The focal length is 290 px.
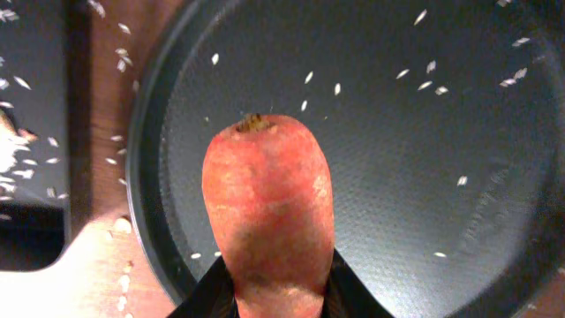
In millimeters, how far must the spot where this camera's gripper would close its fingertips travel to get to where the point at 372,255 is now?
172

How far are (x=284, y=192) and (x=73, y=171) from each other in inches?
7.92

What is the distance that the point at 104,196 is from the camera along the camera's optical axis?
209 mm

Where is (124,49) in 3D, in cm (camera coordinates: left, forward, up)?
(10.7, 19.3, 7.5)

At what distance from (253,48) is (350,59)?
0.07m

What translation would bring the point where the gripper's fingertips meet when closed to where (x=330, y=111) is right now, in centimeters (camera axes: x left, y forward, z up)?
(-3.6, 11.8, 6.9)

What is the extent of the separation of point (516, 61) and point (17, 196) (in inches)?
15.16

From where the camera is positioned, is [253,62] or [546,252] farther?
[546,252]

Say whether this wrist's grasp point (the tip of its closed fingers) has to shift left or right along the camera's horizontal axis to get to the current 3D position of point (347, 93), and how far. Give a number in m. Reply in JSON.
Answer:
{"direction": "right", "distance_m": 0.048}

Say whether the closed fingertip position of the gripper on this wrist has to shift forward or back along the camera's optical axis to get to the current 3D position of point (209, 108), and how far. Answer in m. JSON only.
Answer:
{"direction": "forward", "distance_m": 0.108}

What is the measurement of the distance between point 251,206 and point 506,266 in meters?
0.30

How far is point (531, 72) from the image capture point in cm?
22.5

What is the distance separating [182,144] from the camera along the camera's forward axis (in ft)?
0.67

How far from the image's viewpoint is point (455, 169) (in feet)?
0.77

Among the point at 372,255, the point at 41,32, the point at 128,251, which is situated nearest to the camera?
the point at 41,32

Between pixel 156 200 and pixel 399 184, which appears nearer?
pixel 156 200

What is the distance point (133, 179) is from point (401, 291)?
0.782 feet

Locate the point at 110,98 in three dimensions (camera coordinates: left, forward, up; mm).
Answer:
(120, 197, 43)

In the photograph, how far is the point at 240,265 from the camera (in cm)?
7.4

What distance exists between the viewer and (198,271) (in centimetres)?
22.5

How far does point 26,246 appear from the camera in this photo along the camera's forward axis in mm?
193

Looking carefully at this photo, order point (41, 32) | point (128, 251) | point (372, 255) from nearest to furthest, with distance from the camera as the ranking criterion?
point (41, 32) < point (128, 251) < point (372, 255)

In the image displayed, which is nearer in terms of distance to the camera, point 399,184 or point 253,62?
point 253,62

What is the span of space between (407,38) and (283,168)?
0.19 meters

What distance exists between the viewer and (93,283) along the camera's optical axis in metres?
0.22

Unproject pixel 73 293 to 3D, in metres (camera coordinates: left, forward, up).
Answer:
(0.163, 0.220, -0.104)

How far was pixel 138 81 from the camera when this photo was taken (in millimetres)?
198
